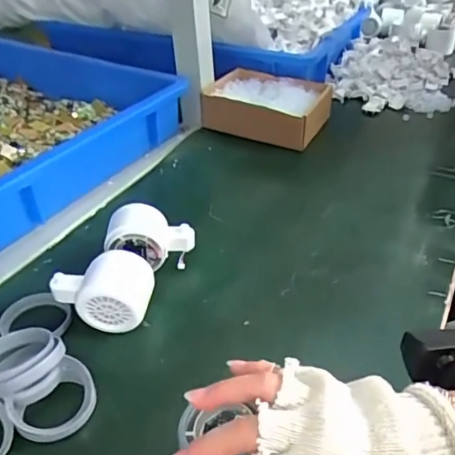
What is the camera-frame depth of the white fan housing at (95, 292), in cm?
44.1
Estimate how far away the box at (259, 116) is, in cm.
76.6
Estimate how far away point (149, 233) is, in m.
0.470
